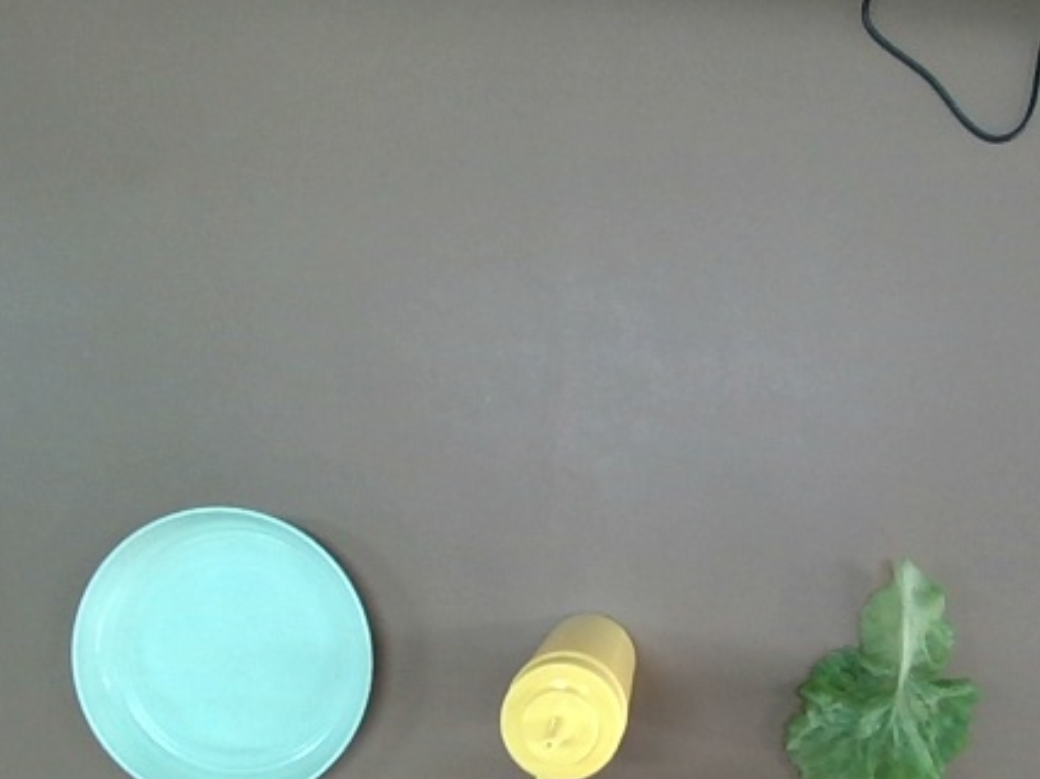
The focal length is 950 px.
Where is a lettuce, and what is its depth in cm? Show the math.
Pixel: (884, 716)
Edge pixels: (817, 663), (970, 722)
Size in pixels = √((970 - 817)² + (722 - 663)²) = 164 px
Real size ≈ 10.6 cm
Distance = focal length × real size / size in pixels = 950 × 10.6 / 164 = 61.4 cm
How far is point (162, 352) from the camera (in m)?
0.63
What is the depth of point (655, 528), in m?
0.63
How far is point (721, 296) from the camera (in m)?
0.62
